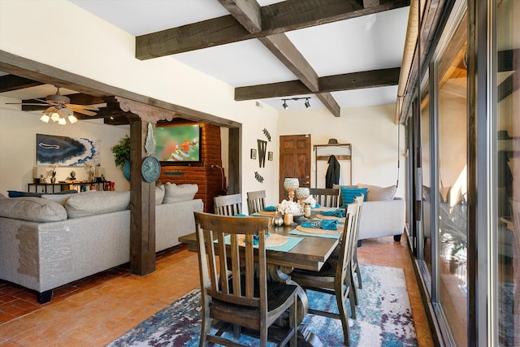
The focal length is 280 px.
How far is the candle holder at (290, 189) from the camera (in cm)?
257.6
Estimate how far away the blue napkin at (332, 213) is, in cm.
281.7
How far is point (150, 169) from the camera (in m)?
3.324
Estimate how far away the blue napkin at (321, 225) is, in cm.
222.5
